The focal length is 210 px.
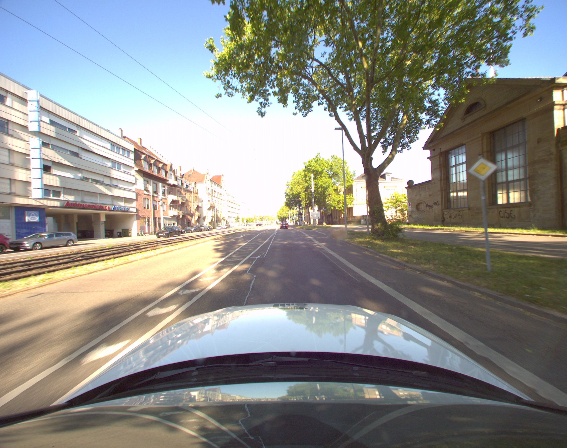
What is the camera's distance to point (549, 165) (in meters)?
11.8

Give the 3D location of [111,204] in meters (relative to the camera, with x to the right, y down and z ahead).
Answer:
(-26.64, -2.79, 32.14)

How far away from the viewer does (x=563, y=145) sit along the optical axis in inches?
444

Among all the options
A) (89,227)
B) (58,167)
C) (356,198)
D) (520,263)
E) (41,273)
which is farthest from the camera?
(356,198)

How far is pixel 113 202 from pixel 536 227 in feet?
152

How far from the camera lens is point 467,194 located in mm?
17546

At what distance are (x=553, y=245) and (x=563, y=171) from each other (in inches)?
291

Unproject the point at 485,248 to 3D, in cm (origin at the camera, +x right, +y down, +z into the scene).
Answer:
(723, 92, 775)

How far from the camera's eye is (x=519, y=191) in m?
13.7

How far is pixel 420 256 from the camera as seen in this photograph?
783cm

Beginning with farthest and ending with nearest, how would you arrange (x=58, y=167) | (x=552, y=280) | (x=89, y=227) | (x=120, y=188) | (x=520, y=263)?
(x=89, y=227) > (x=120, y=188) > (x=58, y=167) > (x=520, y=263) > (x=552, y=280)

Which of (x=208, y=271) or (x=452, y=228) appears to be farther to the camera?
(x=452, y=228)

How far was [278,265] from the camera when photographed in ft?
24.7

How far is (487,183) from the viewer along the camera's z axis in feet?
50.7

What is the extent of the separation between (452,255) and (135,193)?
4493 centimetres

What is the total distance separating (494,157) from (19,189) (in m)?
41.8

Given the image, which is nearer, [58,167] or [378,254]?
[378,254]

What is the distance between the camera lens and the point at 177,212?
5244 cm

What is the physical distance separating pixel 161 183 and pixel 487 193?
52128 mm

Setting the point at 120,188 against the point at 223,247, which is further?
the point at 120,188

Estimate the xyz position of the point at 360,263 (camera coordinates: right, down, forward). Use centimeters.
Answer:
(278, 151, 806)

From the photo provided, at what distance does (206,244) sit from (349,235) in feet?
35.6

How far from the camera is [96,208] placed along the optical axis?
95.6ft
